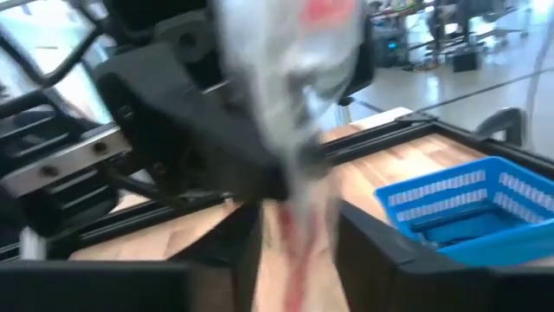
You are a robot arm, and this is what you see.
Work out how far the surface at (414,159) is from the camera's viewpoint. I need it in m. Estimated at 0.475 meters.
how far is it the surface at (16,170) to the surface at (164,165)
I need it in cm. roughly 5.6 centimeters
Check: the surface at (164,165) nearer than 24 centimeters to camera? Yes.
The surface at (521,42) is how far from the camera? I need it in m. The depth is 3.737 meters.
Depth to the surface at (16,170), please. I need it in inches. The camera is 4.3 inches from the surface at (16,170).
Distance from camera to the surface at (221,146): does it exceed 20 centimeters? No.
